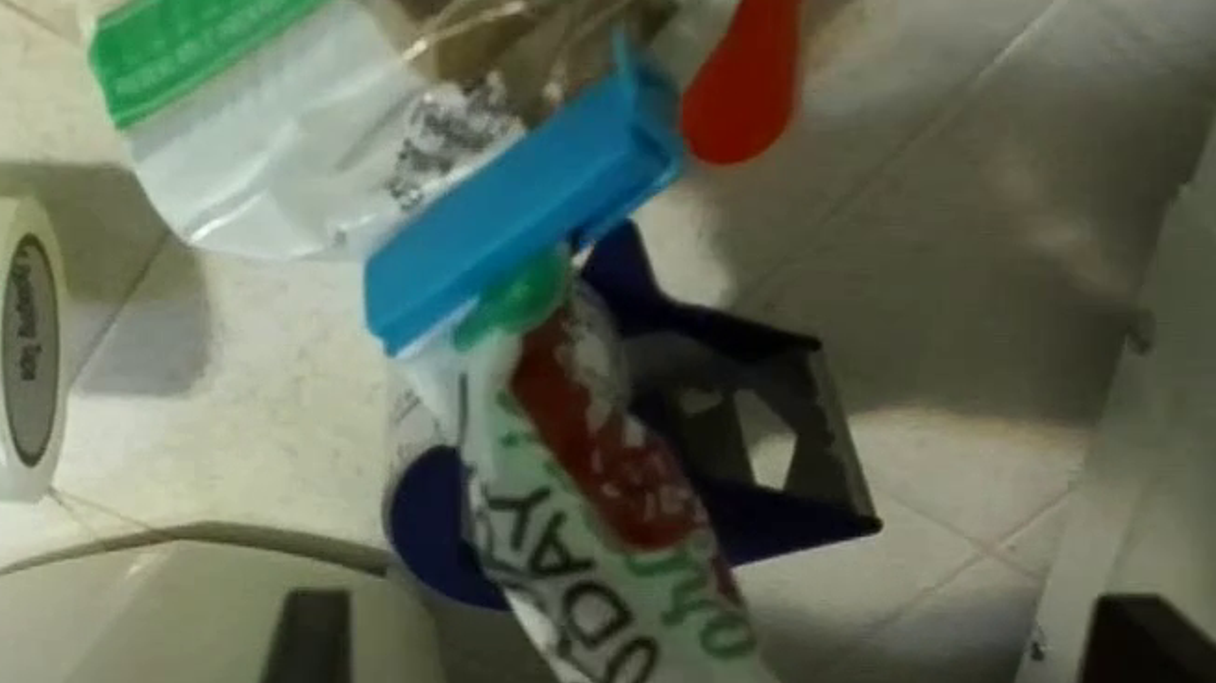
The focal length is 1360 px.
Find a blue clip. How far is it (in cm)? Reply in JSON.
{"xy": [589, 165], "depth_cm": 16.6}
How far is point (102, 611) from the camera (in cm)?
31.0
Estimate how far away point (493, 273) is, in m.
0.181
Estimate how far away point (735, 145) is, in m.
0.253
